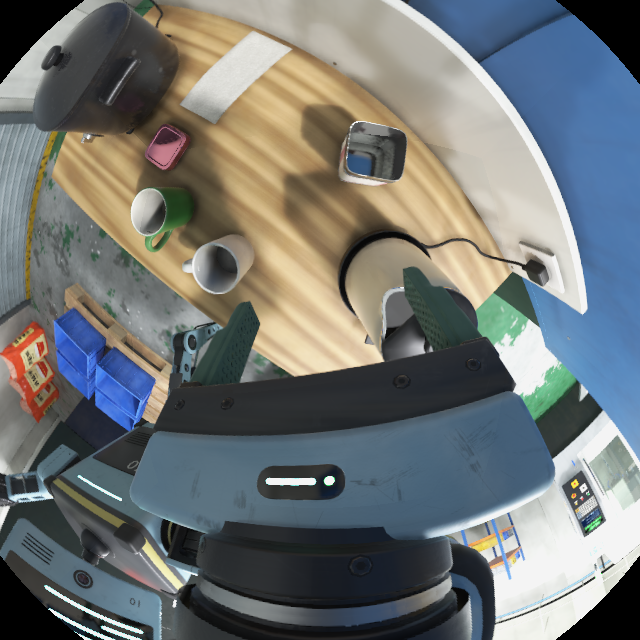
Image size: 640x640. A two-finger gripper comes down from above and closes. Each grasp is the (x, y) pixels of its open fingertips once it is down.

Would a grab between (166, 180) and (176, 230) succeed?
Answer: Yes

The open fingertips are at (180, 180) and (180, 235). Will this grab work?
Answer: No

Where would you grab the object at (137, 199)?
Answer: [[158, 184], [161, 236]]

